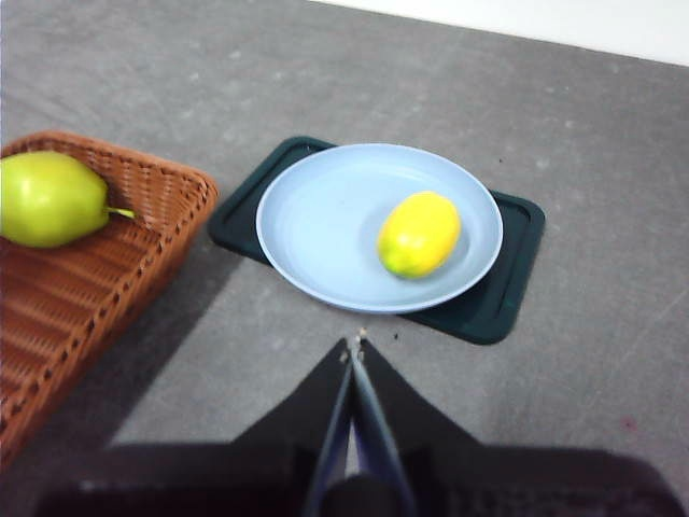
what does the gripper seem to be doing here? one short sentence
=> it seems to be picking up or placing pieces of fruit.
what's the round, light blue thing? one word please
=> plate
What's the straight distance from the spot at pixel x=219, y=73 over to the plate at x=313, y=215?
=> Around 12.0 inches.
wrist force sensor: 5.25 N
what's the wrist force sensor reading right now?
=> it reads 5.25 N
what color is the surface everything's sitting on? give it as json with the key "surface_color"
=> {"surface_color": "gray"}
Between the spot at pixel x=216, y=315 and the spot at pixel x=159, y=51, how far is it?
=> They're about 18.0 inches apart.
